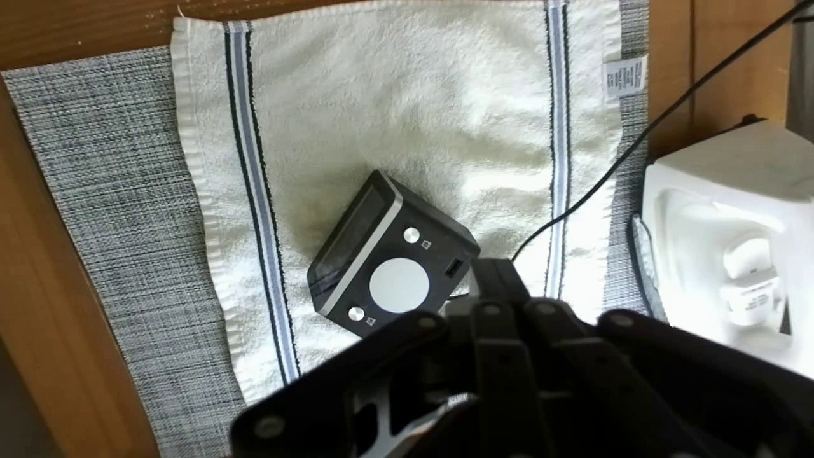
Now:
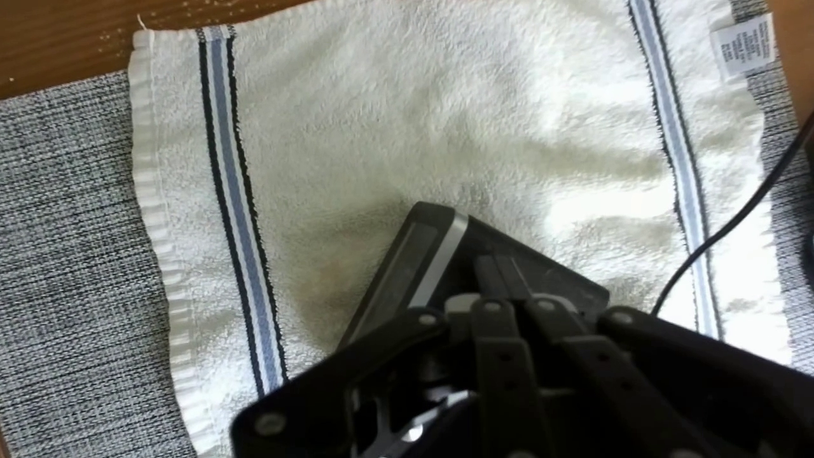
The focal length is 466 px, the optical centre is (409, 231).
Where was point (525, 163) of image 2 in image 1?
[454, 147]
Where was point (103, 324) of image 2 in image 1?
[158, 225]
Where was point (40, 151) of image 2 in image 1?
[106, 101]
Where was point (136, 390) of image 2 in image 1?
[182, 268]
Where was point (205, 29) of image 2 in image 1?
[229, 23]
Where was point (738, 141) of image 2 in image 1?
[600, 147]
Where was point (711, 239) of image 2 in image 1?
[570, 209]
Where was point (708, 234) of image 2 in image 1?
[568, 206]
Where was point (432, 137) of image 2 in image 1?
[392, 121]
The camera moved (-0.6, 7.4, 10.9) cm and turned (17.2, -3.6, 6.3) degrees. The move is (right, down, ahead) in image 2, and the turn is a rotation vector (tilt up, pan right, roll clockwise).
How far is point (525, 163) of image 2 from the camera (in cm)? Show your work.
In image 1: (454, 147)
Lens distortion: small
Without the rotation = (454, 147) rotated by (-17.2, 3.6, -6.3) degrees = (482, 282)
Shift in y = 282 − 163 = 119 px
Pixels from centre = 282 − 231 = 51 px
Depth = (focal length × move down − pixels from centre × move ahead) ÷ shift = (466 × 7.4 − 51 × 10.9) ÷ 119 = (3448.4 − 555.9) ÷ 119 = 2892.5 ÷ 119 = 24.3 cm
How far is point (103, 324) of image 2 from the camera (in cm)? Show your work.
In image 1: (158, 225)
Lens distortion: small
Without the rotation = (158, 225) rotated by (-17.2, 3.6, -6.3) degrees = (192, 394)
Shift in x = 192 − 103 = 89 px
Pixels from centre = 192 − 409 = -217 px
Depth = (focal length × move right − pixels from centre × move ahead) ÷ shift = (466 × (-0.6) − (-217) × 10.9) ÷ 89 = (-279.6 − (-2365.3)) ÷ 89 = 2085.7 ÷ 89 = 23.4 cm
